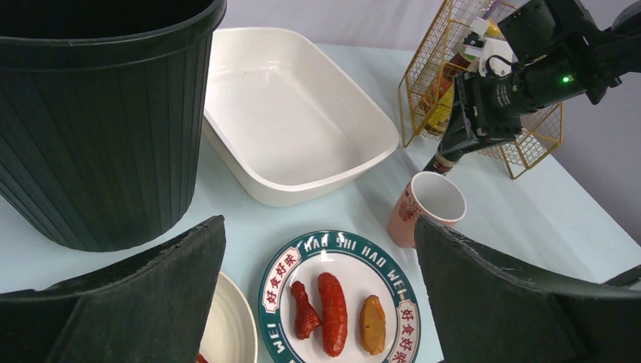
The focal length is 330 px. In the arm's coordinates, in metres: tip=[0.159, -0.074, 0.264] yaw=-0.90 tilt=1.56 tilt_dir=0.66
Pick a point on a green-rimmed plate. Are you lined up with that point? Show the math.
Green-rimmed plate: pixel (335, 252)
Going straight down, the gripper lands at: (258, 347)
Gap right in the picture ≈ 0.092 m
Gap up in the picture ≈ 0.125 m
Picture right, in the arm's axes = (cos(yaw), sin(yaw)) = (cos(-0.90), sin(-0.90)) = (0.622, -0.783)
Picture up, in the arm's axes = (-sin(yaw), cos(yaw)) = (0.783, 0.622)
Move = gap right × picture right + gap up × picture up = 0.092 × (0.622, -0.783) + 0.125 × (0.783, 0.622) = (0.155, 0.006) m
Goal = tip + move = (0.159, -0.074) + (0.155, 0.006) = (0.314, -0.068) m
Length of the move = √(0.155² + 0.006²) = 0.155 m
Lined up (within 0.02 m)? 0.155 ≥ 0.02, so no
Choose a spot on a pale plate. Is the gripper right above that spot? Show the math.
Pale plate: pixel (230, 339)
Going straight down, the gripper lands at: (258, 347)
Gap right in the picture ≈ -0.027 m
Gap up in the picture ≈ 0.009 m
Picture right, in the arm's axes = (cos(yaw), sin(yaw)) = (cos(-0.90), sin(-0.90)) = (0.622, -0.783)
Picture up, in the arm's axes = (-sin(yaw), cos(yaw)) = (0.783, 0.622)
Move = gap right × picture right + gap up × picture up = -0.027 × (0.622, -0.783) + 0.009 × (0.783, 0.622) = (-0.010, 0.027) m
Goal = tip + move = (0.159, -0.074) + (-0.010, 0.027) = (0.149, -0.047) m
Length of the move = √((-0.010)² + 0.027²) = 0.029 m
Lined up (within 0.02 m)? 0.029 ≥ 0.02, so no
